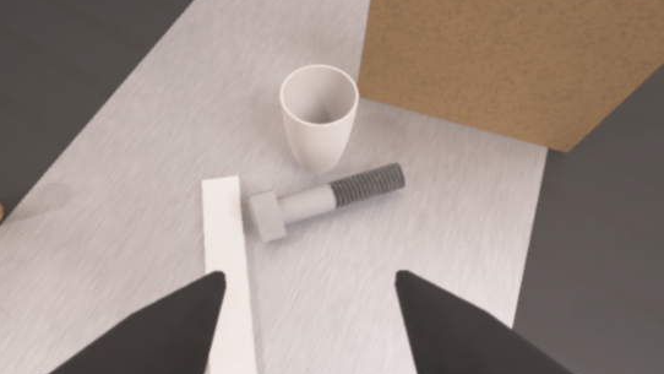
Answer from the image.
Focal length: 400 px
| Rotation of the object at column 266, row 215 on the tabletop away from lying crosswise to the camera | 20° |
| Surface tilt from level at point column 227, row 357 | 0° |
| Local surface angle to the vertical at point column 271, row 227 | 30° |
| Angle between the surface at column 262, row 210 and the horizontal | 0° |
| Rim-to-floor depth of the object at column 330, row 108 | 7 centimetres |
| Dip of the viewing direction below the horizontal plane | 62° |
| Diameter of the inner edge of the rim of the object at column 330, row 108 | 5 centimetres |
